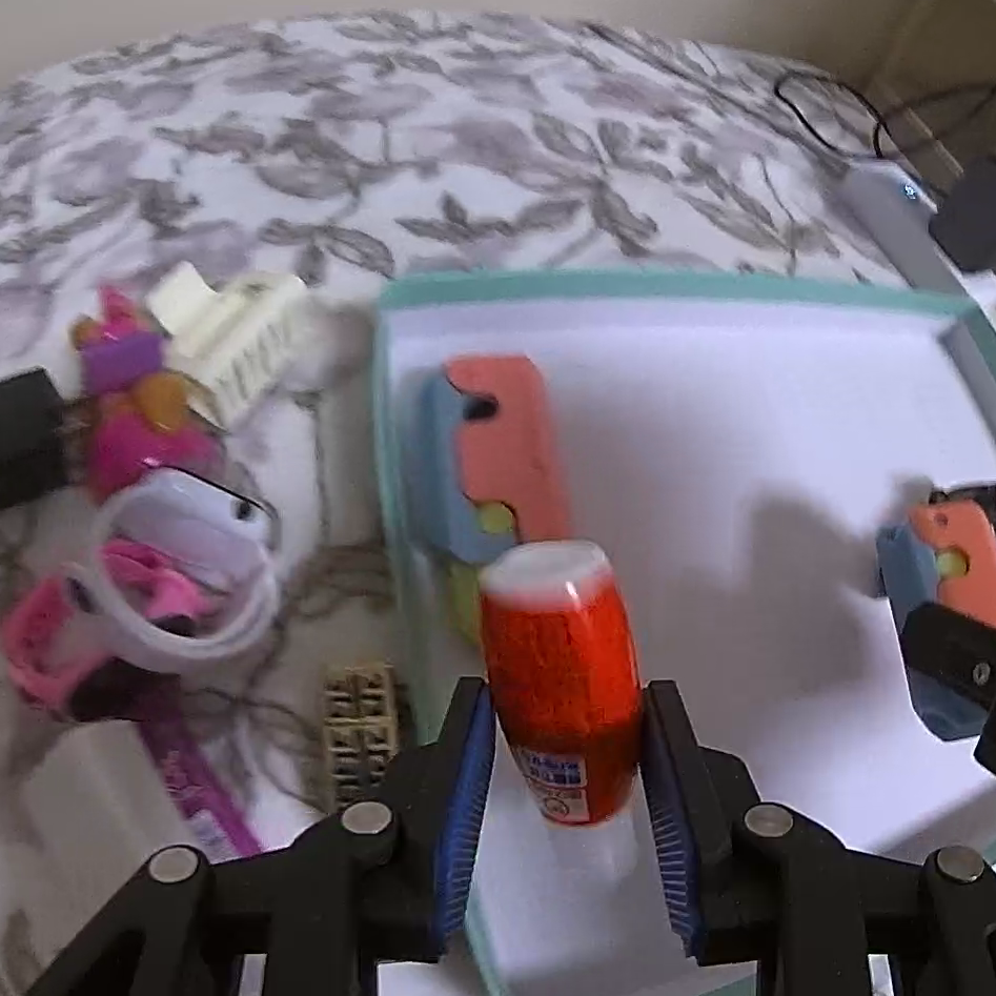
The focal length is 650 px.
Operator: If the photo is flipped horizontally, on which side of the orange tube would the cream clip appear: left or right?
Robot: Right
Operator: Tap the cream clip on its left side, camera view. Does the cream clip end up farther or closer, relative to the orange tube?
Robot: Closer
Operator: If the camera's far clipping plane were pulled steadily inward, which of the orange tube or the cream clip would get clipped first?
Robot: The cream clip
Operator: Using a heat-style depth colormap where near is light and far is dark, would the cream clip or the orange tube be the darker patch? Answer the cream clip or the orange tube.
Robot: The cream clip
